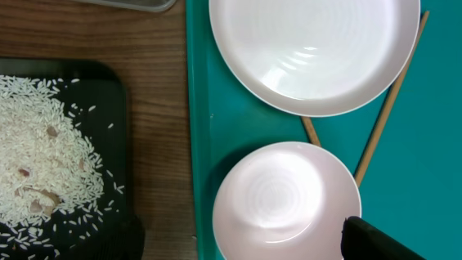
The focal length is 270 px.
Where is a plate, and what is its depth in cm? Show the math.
Location: (313, 42)
Edge pixels: (219, 51), (412, 51)
Size in the image = 412 − 219 = 193 px
Real size ≈ 17.5 cm
Distance from the camera = focal length × real size ÷ size in the image = 270 × 17.5 ÷ 193 = 24.5 cm
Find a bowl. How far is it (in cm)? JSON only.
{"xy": [284, 206], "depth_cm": 25.0}
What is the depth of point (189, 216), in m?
0.249
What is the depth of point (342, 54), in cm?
24.8
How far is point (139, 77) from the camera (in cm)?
23.4
